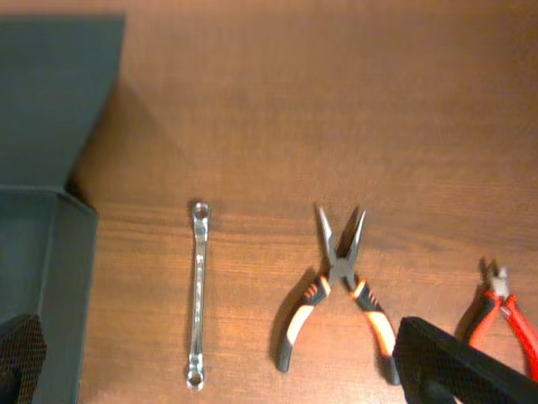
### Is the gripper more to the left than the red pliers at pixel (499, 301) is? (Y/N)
Y

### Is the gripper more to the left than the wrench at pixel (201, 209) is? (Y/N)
N

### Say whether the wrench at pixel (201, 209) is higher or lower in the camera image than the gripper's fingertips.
Higher

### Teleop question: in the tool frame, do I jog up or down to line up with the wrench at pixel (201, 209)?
Down

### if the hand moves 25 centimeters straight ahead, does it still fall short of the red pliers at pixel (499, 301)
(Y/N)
N

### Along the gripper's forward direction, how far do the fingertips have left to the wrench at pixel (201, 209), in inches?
About 10.1 inches

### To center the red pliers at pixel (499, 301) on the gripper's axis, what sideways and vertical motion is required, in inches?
9.9 inches right, 5.7 inches down

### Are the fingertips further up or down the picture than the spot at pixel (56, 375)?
Up

